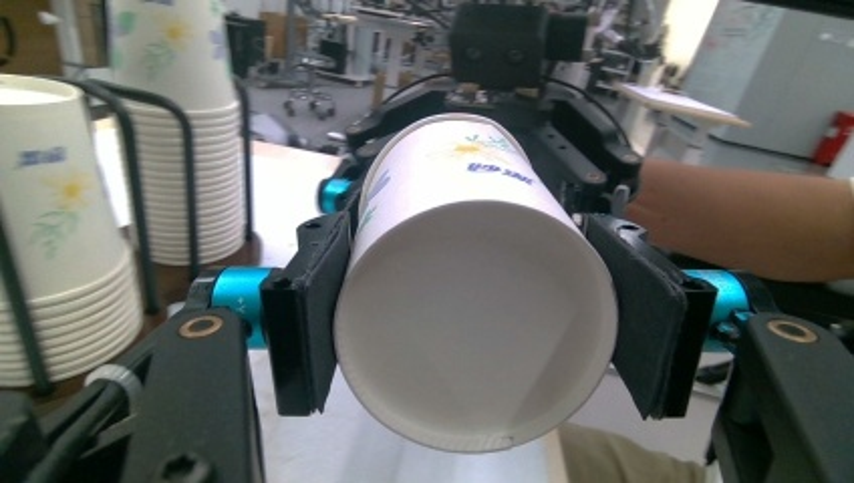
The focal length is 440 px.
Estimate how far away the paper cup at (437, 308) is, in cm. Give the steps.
Real size: about 5.2 cm
Endpoints: (345, 375), (567, 215)
Size in pixels = sqrt((567 - 345)^2 + (375 - 215)^2) = 274 px
Distance = focal length * real size / size in pixels = 440 * 5.2 / 274 = 8.4 cm
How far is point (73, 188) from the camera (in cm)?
18.0
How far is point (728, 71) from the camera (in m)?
3.397
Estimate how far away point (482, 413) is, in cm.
8.8
